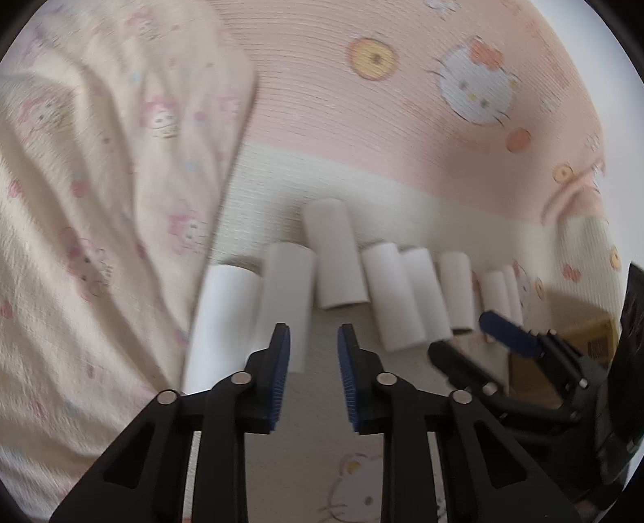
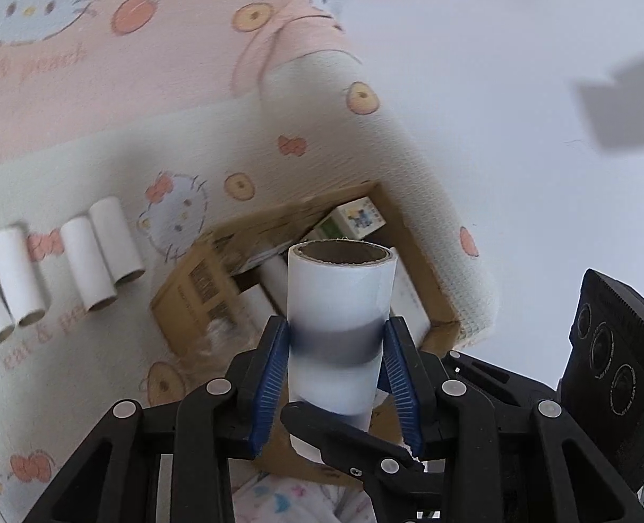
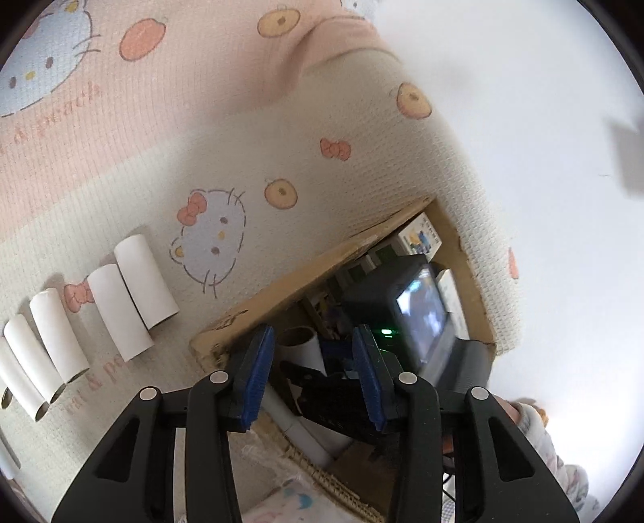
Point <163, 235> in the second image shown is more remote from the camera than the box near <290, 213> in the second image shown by 0.092 metres.
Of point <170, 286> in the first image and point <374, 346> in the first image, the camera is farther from point <374, 346> in the first image.
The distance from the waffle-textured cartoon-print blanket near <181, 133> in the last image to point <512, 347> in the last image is 0.622 metres.
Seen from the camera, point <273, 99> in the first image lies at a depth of 0.269 metres.
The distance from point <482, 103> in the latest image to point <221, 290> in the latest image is 0.494 metres.
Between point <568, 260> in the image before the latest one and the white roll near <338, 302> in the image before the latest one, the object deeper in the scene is point <568, 260> in the image before the latest one.
